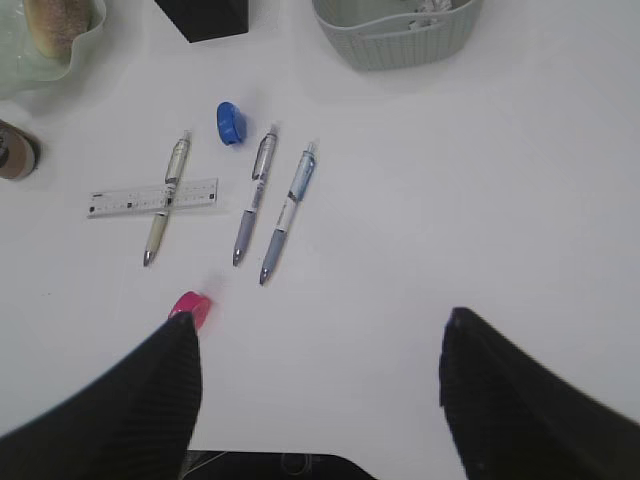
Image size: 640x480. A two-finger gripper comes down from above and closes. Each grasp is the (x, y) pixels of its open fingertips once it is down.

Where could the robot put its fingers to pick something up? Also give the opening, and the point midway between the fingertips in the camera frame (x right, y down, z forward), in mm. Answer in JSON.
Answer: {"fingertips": [[234, 168], [237, 92]], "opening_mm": 85, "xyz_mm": [-90, -95, 514]}

